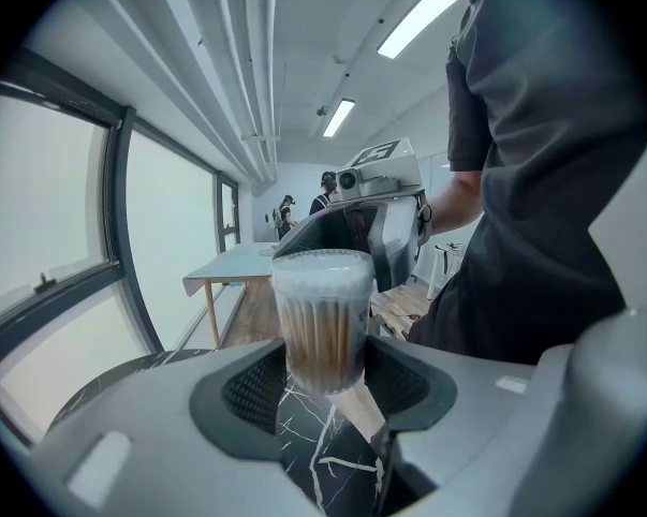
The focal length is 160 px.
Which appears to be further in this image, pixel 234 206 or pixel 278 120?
pixel 234 206

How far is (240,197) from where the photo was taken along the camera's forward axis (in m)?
2.960

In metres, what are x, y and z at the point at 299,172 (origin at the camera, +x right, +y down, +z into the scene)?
(-0.602, -2.211, 3.856)

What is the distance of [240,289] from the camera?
223.8 centimetres

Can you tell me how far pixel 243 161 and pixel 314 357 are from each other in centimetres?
289.2

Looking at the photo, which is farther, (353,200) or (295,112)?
(295,112)

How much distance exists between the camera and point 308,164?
12.695 ft

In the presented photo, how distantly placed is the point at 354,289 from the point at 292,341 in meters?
0.043

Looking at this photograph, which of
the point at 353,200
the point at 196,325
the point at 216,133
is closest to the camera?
the point at 353,200

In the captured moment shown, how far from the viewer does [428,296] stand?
2.182 m

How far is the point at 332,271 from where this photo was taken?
0.220ft

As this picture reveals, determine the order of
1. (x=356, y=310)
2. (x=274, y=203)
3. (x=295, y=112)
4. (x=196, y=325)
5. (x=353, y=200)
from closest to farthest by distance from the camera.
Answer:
(x=356, y=310), (x=353, y=200), (x=196, y=325), (x=295, y=112), (x=274, y=203)

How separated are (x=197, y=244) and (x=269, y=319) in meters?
1.181

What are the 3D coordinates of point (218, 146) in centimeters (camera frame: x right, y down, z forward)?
(-102.9, -110.7, 124.8)

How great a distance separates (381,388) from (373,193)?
15.9 centimetres

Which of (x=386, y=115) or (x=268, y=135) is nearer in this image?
(x=268, y=135)

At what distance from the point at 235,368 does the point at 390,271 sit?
78mm

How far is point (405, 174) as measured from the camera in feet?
0.454

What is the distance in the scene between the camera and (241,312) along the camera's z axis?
1.820 meters

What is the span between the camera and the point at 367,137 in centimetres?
377.2

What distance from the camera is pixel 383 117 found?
2.760 metres

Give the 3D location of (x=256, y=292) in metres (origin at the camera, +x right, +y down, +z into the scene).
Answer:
(-1.029, 0.521, 2.378)

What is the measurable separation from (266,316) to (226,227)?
1684mm
